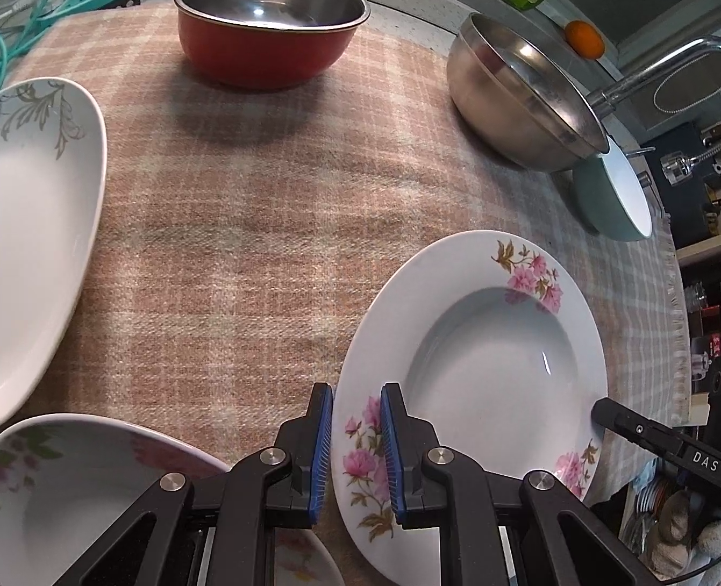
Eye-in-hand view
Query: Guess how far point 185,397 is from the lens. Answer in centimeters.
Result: 11.8
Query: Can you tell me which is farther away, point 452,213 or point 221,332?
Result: point 452,213
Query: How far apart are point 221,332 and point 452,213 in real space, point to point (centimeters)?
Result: 14.5
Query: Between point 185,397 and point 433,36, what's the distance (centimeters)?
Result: 44.6
